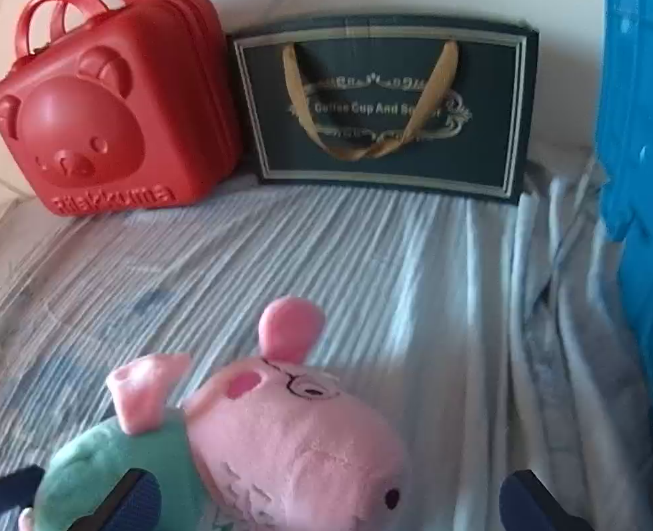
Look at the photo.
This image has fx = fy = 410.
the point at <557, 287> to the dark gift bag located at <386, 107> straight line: 0.193 m
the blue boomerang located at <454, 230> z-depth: can't see any blue boomerang
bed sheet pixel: <406, 311>
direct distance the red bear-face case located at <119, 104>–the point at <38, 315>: 0.220 m
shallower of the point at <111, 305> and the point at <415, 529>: the point at <415, 529>
